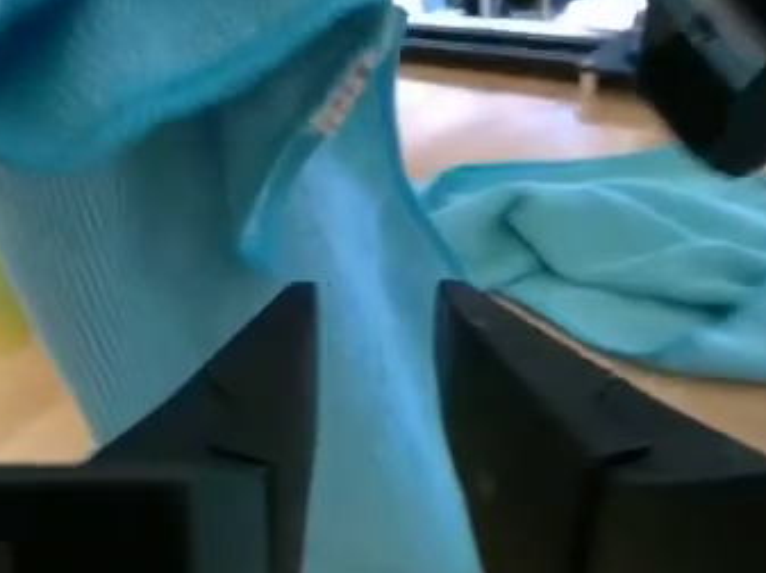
Input: If the image were rotated 180 degrees, which side would the blue towel located at (132, 71) be on, right or left?
Output: Right.
Input: Going by the picture, should the blue towel located at (132, 71) be shifted right or left to make it less off-centre?
Output: Right.
